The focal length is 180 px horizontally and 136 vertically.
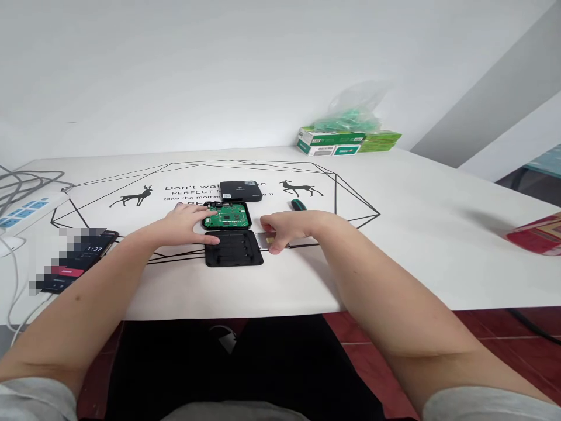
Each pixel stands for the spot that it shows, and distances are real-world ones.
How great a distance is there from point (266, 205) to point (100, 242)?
1.319ft

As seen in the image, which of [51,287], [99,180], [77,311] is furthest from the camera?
[99,180]

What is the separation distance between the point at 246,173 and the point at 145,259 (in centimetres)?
47.6

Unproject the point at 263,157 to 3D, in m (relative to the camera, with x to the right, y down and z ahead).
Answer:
(-0.063, -0.273, 0.746)

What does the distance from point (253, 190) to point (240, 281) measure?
30.5cm

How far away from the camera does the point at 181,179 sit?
0.54m

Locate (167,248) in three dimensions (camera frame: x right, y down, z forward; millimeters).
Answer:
(-218, 104, 322)

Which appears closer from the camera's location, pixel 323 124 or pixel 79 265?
pixel 79 265

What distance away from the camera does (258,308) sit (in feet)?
0.95

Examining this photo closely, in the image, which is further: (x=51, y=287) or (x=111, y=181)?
(x=111, y=181)

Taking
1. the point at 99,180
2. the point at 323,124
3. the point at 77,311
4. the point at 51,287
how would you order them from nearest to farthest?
the point at 77,311 < the point at 51,287 < the point at 99,180 < the point at 323,124

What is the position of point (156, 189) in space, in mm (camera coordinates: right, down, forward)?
(-356, -84, 465)

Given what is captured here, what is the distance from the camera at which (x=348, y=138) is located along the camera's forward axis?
810 mm

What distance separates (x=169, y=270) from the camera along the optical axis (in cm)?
28.1

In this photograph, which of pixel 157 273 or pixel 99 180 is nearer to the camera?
pixel 157 273

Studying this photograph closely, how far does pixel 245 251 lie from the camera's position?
1.168 feet

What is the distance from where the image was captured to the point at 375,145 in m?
0.90

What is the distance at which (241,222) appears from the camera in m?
0.41

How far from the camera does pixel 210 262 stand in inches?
12.49

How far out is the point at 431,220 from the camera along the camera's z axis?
0.55 metres

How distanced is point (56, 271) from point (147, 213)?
22.8 centimetres

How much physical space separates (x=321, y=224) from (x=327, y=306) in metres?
0.17

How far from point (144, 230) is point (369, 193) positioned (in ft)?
1.91
